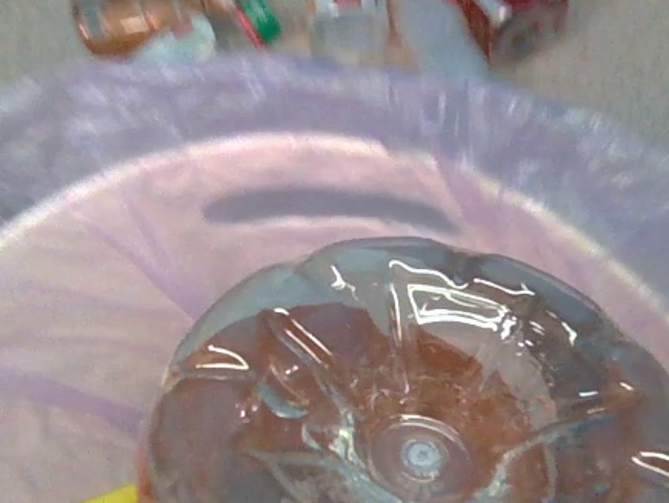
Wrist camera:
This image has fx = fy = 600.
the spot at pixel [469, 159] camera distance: 142 mm
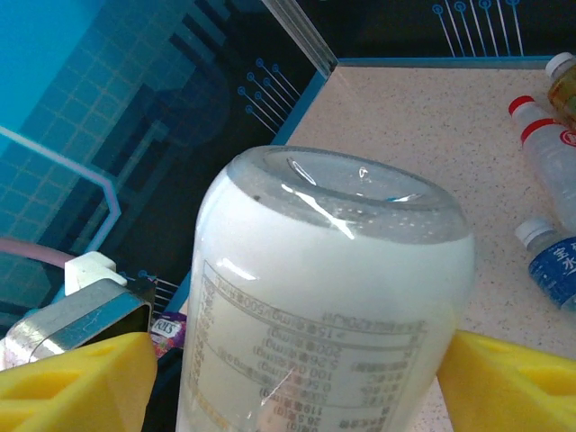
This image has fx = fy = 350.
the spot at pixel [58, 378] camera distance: 70 mm
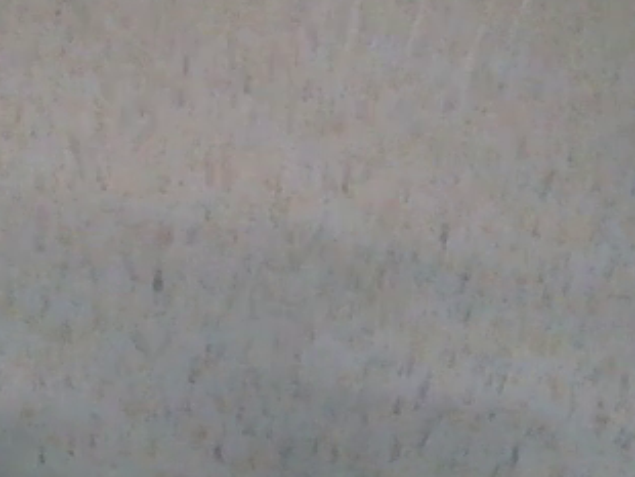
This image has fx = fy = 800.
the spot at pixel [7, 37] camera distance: 302 mm
